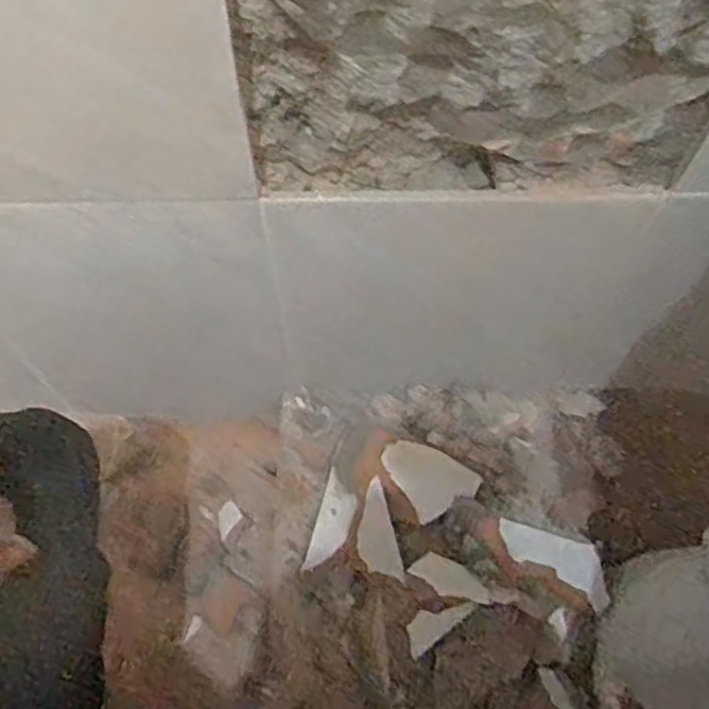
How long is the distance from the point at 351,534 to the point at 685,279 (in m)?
0.39

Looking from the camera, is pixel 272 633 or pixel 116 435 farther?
pixel 116 435

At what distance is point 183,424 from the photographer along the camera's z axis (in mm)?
832

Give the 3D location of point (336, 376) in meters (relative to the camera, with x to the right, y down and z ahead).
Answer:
(-0.019, 0.022, 0.810)

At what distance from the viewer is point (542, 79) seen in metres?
0.39

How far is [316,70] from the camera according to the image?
40.4 centimetres

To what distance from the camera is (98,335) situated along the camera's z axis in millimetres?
819

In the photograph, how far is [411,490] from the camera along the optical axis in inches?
27.67

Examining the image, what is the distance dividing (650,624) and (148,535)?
18.88 inches

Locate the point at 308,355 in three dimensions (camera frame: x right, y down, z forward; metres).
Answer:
(-0.051, 0.000, 0.828)

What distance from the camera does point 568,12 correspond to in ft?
1.15

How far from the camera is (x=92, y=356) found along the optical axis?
0.82 m

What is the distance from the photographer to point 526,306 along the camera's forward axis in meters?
0.77

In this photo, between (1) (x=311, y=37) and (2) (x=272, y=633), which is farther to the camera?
(2) (x=272, y=633)

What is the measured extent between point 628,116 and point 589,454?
0.41m

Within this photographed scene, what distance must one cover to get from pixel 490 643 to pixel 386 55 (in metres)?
0.51

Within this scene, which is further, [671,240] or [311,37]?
[671,240]

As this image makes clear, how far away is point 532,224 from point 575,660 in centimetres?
41.3

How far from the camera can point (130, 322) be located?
2.725 feet

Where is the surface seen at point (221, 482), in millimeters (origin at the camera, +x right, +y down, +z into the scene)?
(-142, 135, 811)

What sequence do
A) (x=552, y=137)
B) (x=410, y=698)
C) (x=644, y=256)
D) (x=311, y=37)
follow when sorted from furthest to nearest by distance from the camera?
(x=644, y=256) → (x=410, y=698) → (x=552, y=137) → (x=311, y=37)

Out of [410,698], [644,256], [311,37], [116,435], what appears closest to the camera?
[311,37]

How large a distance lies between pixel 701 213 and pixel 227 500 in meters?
0.54
